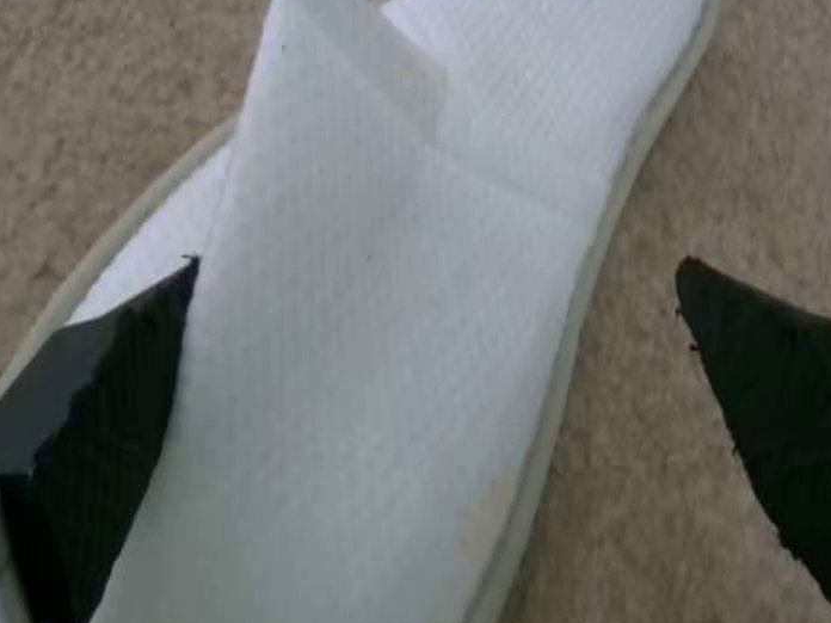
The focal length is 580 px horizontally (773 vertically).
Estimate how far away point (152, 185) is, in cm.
16.3
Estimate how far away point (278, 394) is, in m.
0.118
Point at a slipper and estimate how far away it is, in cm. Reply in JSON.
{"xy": [396, 332], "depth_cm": 13.2}
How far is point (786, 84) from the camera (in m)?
0.223
